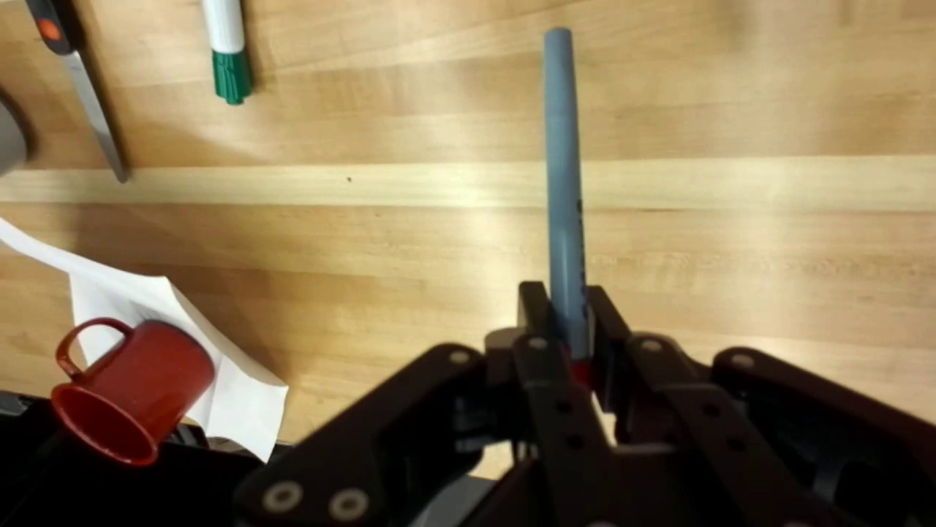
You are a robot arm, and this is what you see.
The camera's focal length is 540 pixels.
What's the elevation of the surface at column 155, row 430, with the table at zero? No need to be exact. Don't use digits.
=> eight centimetres
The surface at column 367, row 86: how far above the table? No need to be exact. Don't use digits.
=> zero centimetres
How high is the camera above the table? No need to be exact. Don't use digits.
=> twenty-five centimetres
